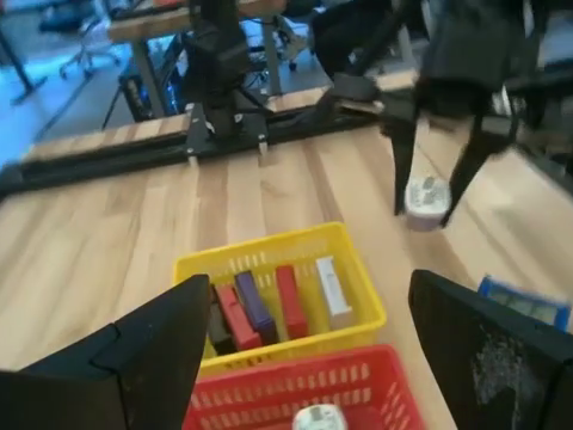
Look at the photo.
In this image, which is closer: the spot at pixel x=143, y=298 or the spot at pixel x=295, y=403?
=> The spot at pixel x=295, y=403
The spot at pixel x=130, y=97 is how far from the camera?
=> 2418 mm
Is the spot at pixel x=327, y=25 farther from the camera than the spot at pixel x=419, y=100?
=> Yes
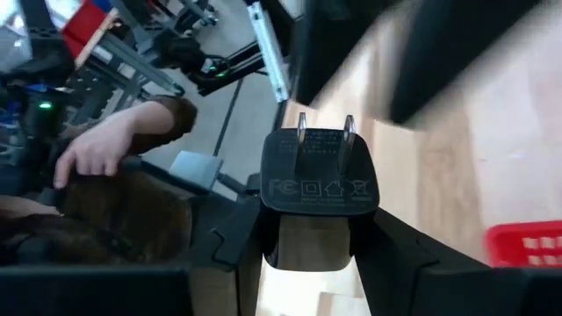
In this image, which is closer: the spot at pixel x=171, y=162 or the spot at pixel x=387, y=291?
=> The spot at pixel x=387, y=291
The spot at pixel x=330, y=125 is how far from the camera?
=> 360 mm
Is the spot at pixel x=225, y=140 farther from the camera than the spot at pixel x=535, y=201?
=> Yes
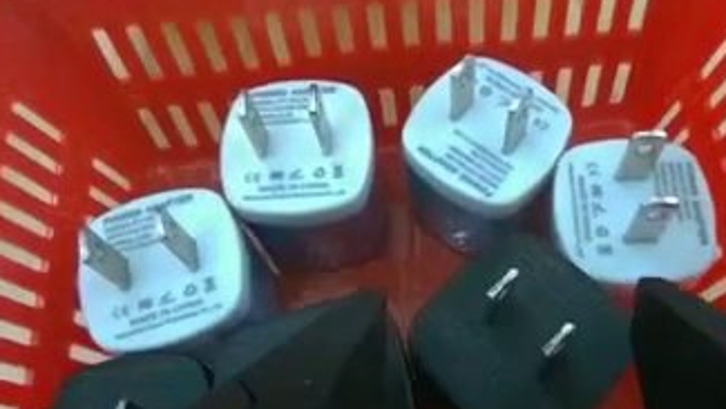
In this image, which is closer: the spot at pixel x=322, y=155 or the spot at pixel x=385, y=166?
=> The spot at pixel x=322, y=155
The spot at pixel x=666, y=81 is how far from the camera?
=> 164 mm
Is the spot at pixel x=54, y=108 farther from the camera than the spot at pixel x=291, y=363?
=> Yes
